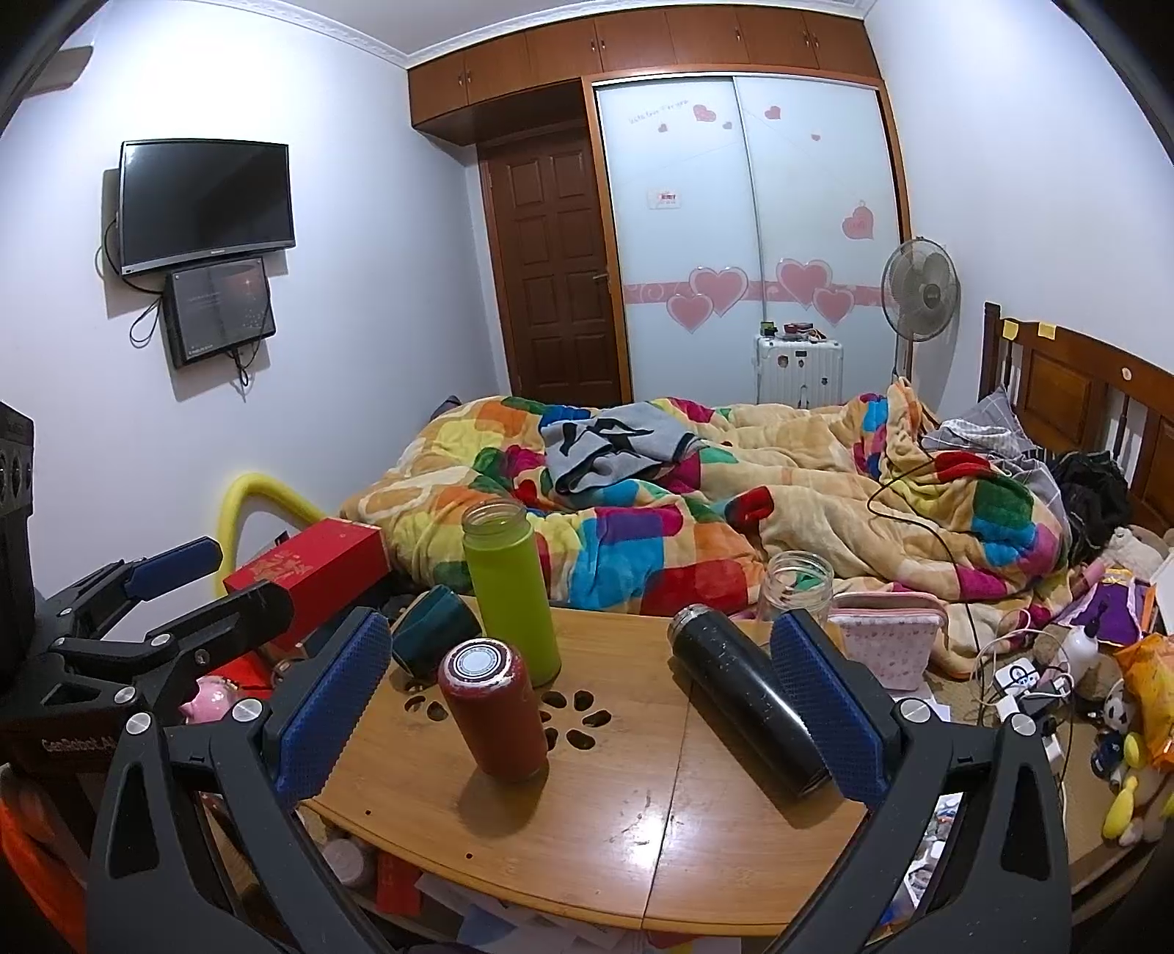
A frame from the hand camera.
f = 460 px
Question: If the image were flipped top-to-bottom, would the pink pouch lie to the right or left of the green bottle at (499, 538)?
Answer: right

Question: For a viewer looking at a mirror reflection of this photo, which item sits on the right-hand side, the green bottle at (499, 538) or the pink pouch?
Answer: the green bottle

